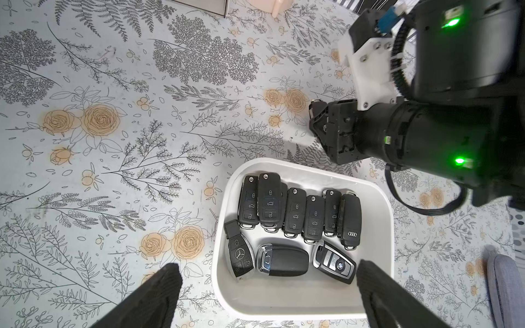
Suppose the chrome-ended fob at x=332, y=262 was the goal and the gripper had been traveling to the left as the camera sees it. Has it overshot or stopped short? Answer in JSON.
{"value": "overshot"}
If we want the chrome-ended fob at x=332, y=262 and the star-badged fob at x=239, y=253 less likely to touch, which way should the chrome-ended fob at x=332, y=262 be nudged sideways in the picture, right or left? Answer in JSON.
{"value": "right"}
